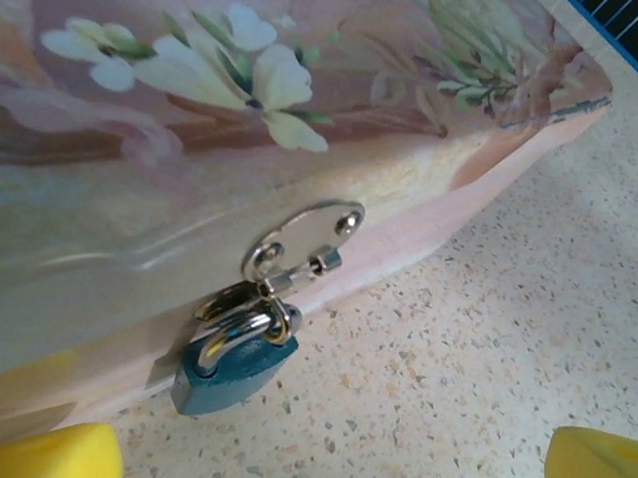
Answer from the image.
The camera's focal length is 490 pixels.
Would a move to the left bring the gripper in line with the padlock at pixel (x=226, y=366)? yes
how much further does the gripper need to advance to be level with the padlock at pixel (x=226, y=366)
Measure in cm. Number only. 1.4
